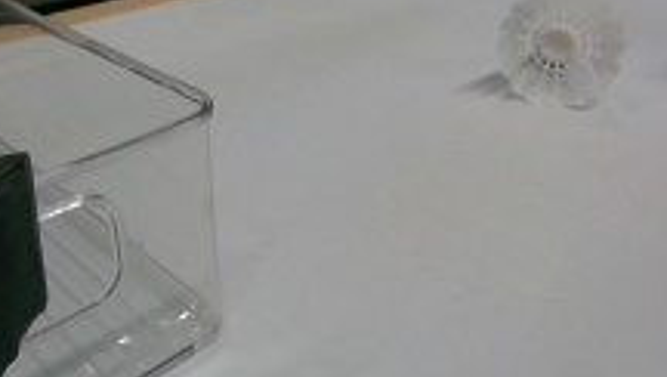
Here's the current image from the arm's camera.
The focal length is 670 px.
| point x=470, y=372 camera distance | 20.3 cm |
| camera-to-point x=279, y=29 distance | 45.6 cm |
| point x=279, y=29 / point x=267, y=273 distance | 25.9 cm |
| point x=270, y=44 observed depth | 43.3 cm |
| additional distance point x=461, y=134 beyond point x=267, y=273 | 9.6 cm |
